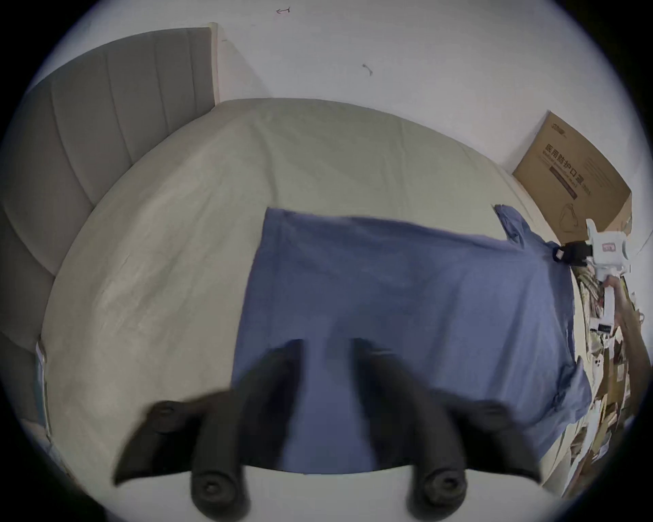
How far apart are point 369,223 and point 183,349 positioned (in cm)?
22.6

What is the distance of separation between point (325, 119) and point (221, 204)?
1.282 feet

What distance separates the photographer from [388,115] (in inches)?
22.58

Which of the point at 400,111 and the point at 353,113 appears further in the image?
the point at 400,111

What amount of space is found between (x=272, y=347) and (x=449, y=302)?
177 millimetres

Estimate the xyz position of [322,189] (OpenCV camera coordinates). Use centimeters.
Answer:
(-0.6, -9.5, 24.3)

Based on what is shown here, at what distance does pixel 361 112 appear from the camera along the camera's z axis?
51.8 cm

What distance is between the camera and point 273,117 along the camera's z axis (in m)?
0.400

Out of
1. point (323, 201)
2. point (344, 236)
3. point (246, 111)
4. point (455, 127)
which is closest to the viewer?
point (344, 236)

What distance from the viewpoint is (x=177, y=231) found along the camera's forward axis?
180 mm

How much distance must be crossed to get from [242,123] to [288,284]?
0.450 m

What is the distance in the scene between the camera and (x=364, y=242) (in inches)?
7.85

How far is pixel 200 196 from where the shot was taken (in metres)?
0.212

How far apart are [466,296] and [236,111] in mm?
703

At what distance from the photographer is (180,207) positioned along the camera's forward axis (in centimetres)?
19.9

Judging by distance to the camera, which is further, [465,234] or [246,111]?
[246,111]

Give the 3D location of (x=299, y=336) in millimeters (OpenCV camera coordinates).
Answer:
(-21, 58, 144)

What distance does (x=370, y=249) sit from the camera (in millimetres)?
196

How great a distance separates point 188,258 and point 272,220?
0.099 metres

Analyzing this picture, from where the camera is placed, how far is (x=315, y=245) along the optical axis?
18.9 centimetres

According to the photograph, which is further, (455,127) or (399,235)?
(455,127)

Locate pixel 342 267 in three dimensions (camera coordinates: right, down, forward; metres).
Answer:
(0.015, 0.006, 0.181)

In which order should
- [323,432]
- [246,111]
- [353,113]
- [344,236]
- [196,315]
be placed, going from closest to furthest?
1. [323,432]
2. [196,315]
3. [344,236]
4. [246,111]
5. [353,113]
